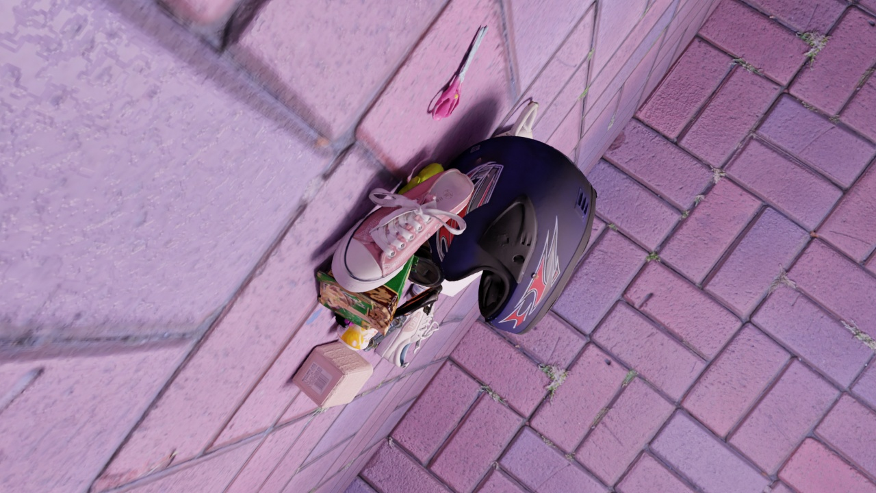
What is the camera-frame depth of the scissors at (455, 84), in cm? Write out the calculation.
Edges: (488, 28), (431, 116)
Actual span across the line of sight ≈ 13.5 cm
Span in the image = √((488 - 431)² + (116 - 28)²) = 105 px
Focal length ≈ 630 px
Depth = focal length × actual span / span in the image = 630 × 13.5 / 105 = 81.0 cm
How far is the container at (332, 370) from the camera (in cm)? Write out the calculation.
Edges: (358, 352), (314, 403)
Actual span across the line of sight ≈ 11.9 cm
Span in the image = √((358 - 314)² + (403 - 352)²) = 67 px
Depth = focal length × actual span / span in the image = 630 × 11.9 / 67 = 111.9 cm
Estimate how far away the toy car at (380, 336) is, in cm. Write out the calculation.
Edges: (364, 350), (406, 315)
Actual span across the line of sight ≈ 11.7 cm
Span in the image = √((406 - 364)² + (350 - 315)²) = 55 px
Depth = focal length × actual span / span in the image = 630 × 11.7 / 55 = 134.0 cm
